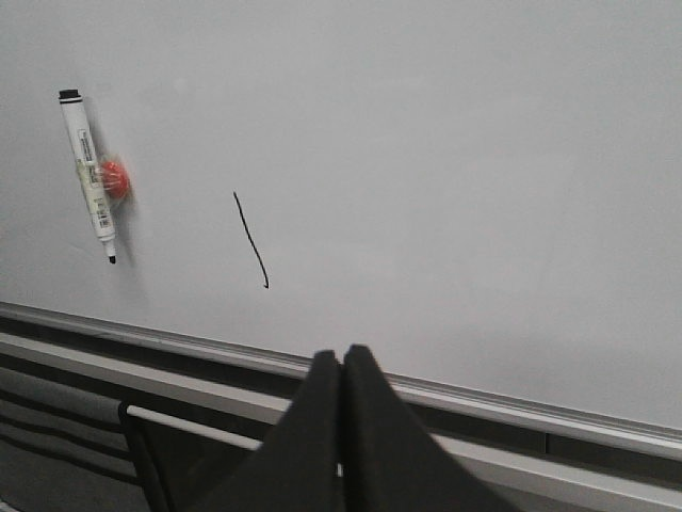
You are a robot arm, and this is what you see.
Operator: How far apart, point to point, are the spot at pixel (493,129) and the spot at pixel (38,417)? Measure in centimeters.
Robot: 65.3 cm
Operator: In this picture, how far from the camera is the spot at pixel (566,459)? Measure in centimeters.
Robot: 35.5 cm
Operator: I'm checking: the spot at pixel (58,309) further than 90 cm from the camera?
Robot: no
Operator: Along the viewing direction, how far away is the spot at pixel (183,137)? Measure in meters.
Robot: 0.375 m
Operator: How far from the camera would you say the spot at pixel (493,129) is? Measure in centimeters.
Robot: 27.8 cm
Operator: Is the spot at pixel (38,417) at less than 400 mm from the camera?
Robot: no
